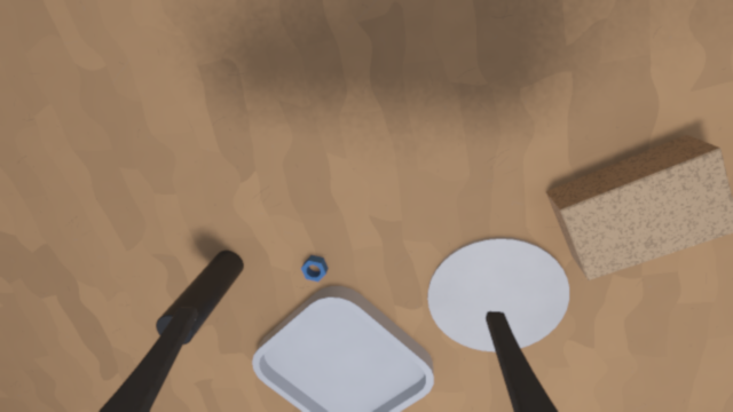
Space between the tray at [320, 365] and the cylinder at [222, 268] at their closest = 5.1 cm
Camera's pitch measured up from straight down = 25 deg
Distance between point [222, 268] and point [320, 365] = 11.9 cm
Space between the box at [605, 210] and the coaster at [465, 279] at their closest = 0.9 cm
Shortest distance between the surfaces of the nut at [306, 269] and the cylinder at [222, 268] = 4.6 cm
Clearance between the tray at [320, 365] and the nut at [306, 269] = 1.1 cm
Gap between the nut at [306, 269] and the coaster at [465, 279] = 7.3 cm
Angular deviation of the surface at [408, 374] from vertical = 90 deg
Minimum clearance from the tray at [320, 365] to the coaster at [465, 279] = 2.4 cm
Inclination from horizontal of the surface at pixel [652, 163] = 90 deg
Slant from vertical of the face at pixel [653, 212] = 90 deg
